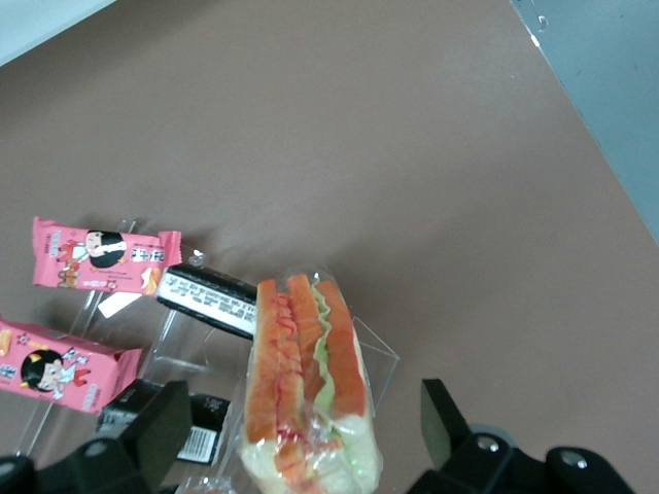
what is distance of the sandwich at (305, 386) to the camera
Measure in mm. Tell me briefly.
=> The camera is 160 millimeters from the sandwich at (305, 386).
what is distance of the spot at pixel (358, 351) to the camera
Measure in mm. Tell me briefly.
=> The camera is 184 millimeters from the spot at pixel (358, 351).
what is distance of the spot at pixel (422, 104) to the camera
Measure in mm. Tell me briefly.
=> The camera is 412 millimeters from the spot at pixel (422, 104).
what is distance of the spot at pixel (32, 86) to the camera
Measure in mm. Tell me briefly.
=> The camera is 372 millimeters from the spot at pixel (32, 86).
